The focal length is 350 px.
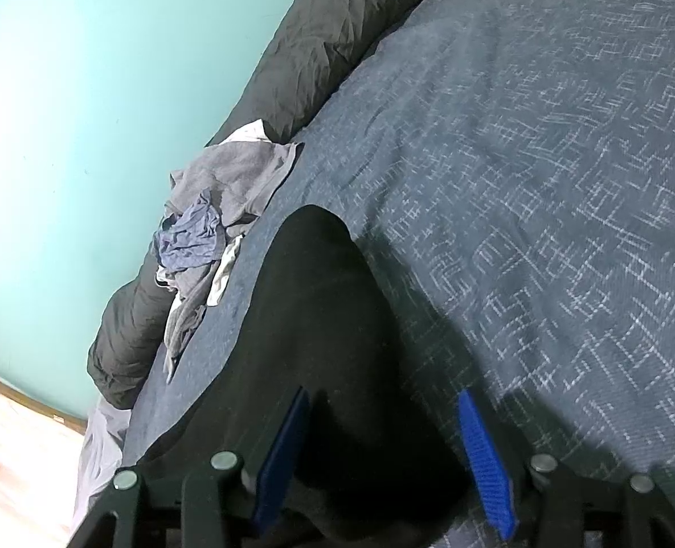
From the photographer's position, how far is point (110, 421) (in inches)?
42.63

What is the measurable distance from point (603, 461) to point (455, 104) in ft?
0.910

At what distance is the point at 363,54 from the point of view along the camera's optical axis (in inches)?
28.29

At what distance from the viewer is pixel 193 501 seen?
6.1 centimetres

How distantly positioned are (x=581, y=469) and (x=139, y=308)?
3.704ft

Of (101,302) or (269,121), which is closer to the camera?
(269,121)

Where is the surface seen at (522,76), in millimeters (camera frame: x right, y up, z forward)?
(128, 151, 203)

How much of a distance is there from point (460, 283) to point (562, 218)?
6.1cm

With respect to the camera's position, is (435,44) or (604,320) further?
(435,44)

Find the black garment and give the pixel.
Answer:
(316,325)

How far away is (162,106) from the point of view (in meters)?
0.971

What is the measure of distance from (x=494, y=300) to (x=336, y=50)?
771 millimetres

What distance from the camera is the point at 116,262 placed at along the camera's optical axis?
1.204 metres

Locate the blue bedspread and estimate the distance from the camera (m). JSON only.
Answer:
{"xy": [613, 200], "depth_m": 0.112}

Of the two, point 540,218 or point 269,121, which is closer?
point 540,218

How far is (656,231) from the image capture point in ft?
0.290

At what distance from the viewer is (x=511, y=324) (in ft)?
0.438

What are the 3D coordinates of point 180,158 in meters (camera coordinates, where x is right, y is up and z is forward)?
(-0.541, 0.398, 1.067)

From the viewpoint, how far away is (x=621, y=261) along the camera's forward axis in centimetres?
9.8
